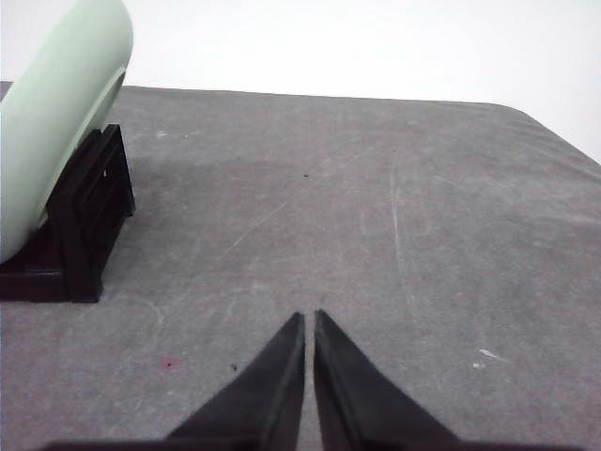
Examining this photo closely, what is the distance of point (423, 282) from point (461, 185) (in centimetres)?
18.0

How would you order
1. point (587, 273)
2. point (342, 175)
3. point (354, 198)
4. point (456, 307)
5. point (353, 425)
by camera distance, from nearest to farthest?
point (353, 425) < point (456, 307) < point (587, 273) < point (354, 198) < point (342, 175)

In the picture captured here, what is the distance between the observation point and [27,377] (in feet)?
0.758

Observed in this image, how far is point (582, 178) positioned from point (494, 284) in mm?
265

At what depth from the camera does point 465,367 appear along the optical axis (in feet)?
0.842

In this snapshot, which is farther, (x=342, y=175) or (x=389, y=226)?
(x=342, y=175)

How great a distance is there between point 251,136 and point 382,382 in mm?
478

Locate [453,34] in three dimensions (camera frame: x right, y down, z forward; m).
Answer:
(0.218, -0.287, 0.644)

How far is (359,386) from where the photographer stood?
81mm

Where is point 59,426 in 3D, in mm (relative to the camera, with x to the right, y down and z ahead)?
(-123, 100, 210)

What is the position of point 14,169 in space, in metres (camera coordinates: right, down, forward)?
(-0.138, -0.026, 0.200)

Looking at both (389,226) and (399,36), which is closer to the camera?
(389,226)

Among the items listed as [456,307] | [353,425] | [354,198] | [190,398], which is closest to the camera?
[353,425]

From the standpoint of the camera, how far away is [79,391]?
22.7 centimetres

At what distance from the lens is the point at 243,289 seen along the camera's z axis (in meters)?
0.301

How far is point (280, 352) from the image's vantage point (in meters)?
0.096

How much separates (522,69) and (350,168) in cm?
39.6

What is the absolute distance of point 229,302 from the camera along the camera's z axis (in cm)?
29.0

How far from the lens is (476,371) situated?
25.5cm

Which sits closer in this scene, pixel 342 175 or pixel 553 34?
pixel 342 175

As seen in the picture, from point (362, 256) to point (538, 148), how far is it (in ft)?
1.195

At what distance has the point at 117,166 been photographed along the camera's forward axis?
12.92 inches
